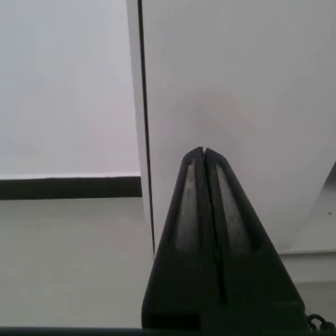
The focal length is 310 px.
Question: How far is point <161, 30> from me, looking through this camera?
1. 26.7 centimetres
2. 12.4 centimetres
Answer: 1.

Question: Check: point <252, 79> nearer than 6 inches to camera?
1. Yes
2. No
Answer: 2.

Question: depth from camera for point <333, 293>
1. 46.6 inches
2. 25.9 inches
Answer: 2.

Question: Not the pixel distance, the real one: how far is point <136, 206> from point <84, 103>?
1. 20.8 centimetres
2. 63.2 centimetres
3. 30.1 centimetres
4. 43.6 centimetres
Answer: 3.

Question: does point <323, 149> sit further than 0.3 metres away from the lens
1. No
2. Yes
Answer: 2.

